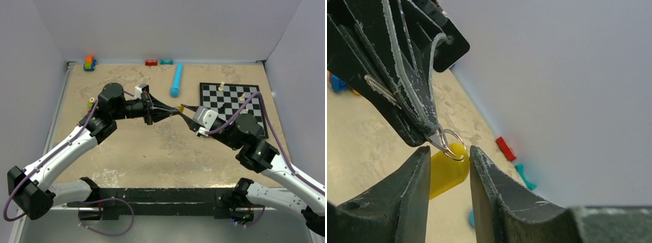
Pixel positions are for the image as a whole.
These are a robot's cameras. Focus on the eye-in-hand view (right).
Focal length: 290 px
(1) Say which is nearer to the lens: the spot at (x=404, y=31) or the spot at (x=389, y=166).
Solution: The spot at (x=404, y=31)
(2) What distance separates the spot at (x=603, y=56) from the camera in centimetres? Roughly is fine.
Solution: About 65 centimeters
(3) Where along the depth axis is the spot at (x=491, y=197), counting from the camera in centimetres? Roughly is fine.
Solution: About 8 centimeters
(4) If you stretched a string from the spot at (x=389, y=166) straight to the spot at (x=640, y=35), how long would it be in centimetres? Roughly is fine.
Solution: About 56 centimeters
(5) Find the depth of the spot at (x=495, y=143). (Unit: centimetres) Roughly is fine.
Solution: About 80 centimeters
(6) Measure the spot at (x=603, y=56) to the spot at (x=404, y=31), straight line. (Unit: centimetres) Roughly is fine.
Solution: About 58 centimeters
(7) Out of the spot at (x=640, y=35) and the spot at (x=492, y=194), which is closer in?
Solution: The spot at (x=492, y=194)
(8) Between the spot at (x=495, y=143) and the spot at (x=491, y=197), what's the distance in centimetres? Roughly is fine.
Solution: About 72 centimeters
